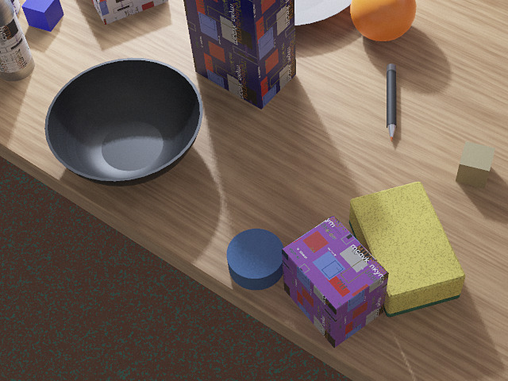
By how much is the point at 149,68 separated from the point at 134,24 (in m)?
0.128

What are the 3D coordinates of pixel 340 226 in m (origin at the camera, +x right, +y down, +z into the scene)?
(0.077, 0.032, 0.757)

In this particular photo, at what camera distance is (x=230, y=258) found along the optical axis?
807 millimetres

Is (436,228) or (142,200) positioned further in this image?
(142,200)

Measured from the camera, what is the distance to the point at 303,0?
102.5cm

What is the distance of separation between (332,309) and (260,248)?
0.119m

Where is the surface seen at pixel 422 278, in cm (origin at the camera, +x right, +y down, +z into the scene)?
(15.1, 7.8, 76.3)

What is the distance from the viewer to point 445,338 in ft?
2.535

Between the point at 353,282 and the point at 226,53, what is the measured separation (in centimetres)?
30.6

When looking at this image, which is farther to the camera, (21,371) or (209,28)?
(21,371)

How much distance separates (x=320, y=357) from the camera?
2.604ft

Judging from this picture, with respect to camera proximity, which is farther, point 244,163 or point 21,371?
point 21,371

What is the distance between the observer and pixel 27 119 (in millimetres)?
949

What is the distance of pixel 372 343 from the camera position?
77.4 centimetres

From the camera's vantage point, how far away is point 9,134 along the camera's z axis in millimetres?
939

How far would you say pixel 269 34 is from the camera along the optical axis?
0.866 meters

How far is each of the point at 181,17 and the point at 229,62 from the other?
0.150 m
